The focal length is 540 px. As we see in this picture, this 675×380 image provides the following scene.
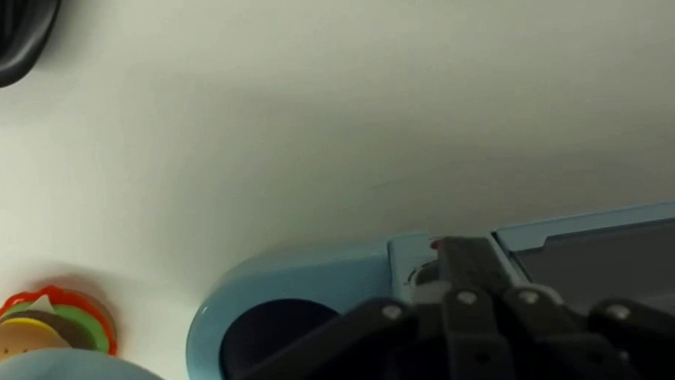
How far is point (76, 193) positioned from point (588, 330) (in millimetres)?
307

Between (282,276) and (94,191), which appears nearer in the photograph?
(282,276)

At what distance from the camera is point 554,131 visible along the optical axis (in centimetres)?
31.4

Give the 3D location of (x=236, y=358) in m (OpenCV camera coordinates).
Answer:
(-0.060, 0.101, 0.324)

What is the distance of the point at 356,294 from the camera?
1.017 feet

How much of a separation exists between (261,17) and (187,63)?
50mm

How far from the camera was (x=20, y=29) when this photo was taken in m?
0.29

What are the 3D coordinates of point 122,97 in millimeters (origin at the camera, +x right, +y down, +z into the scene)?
(-123, -52, 318)

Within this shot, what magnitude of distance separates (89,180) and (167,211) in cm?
4.8

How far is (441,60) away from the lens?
0.999 ft

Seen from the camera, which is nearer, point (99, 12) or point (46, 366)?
point (46, 366)

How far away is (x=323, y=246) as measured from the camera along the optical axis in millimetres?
339

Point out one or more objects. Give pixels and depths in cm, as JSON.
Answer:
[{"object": "panel", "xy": [409, 250], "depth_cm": 29.5}]

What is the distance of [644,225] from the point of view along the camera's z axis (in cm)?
26.9

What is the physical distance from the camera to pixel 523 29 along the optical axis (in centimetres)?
29.8

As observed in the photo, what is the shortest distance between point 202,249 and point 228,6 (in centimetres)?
14.6

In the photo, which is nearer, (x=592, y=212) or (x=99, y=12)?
(x=99, y=12)

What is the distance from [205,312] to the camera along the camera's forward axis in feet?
1.06
